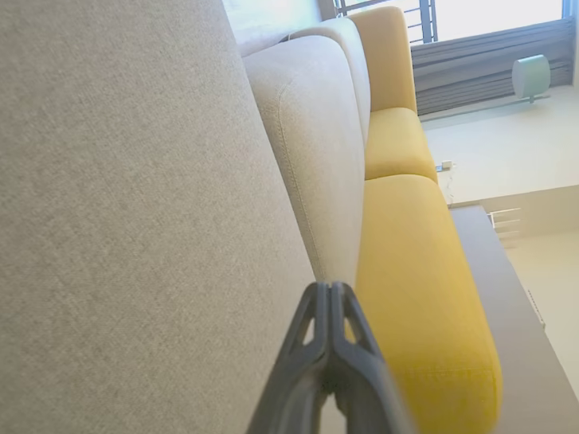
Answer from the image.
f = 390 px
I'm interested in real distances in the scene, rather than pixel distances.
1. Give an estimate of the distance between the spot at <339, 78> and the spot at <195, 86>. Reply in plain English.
Approximately 1042 mm.
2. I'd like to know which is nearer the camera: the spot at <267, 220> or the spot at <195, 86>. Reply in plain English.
Looks like the spot at <195, 86>.
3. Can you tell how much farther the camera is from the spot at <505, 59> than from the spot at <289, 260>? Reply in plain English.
3003 mm, approximately.
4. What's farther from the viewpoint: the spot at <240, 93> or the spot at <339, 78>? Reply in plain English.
The spot at <339, 78> is further.
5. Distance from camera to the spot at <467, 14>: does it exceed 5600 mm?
No
